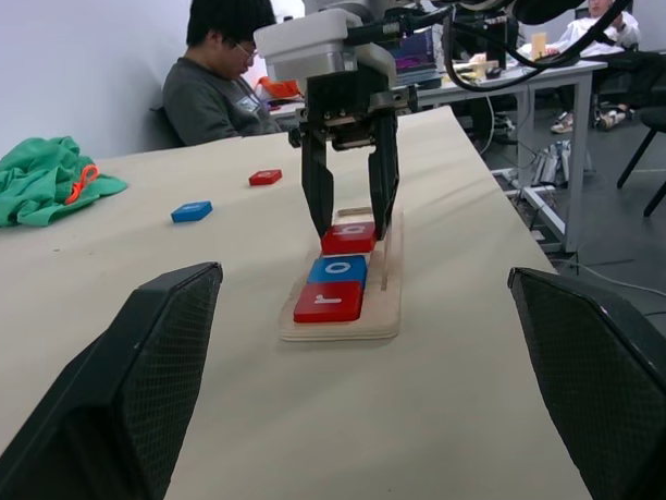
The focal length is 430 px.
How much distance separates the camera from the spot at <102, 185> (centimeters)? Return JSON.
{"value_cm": 54.8}
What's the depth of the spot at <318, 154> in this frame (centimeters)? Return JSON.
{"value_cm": 25.3}
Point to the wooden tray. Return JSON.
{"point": [387, 300]}
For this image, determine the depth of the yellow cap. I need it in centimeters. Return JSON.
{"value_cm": null}
